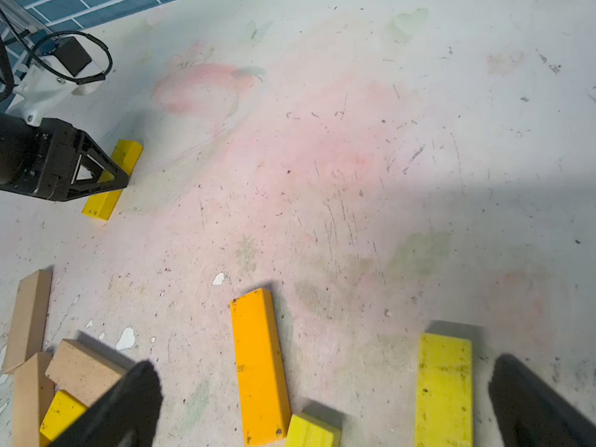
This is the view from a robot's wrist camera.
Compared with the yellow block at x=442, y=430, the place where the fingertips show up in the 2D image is higher.
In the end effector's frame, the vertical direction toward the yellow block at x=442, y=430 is down.
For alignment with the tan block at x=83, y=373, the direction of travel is left.
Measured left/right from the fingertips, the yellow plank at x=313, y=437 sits 0.2 cm left.
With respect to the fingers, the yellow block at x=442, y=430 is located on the right.
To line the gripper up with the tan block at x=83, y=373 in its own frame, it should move 20.0 cm left and 18.4 cm down.
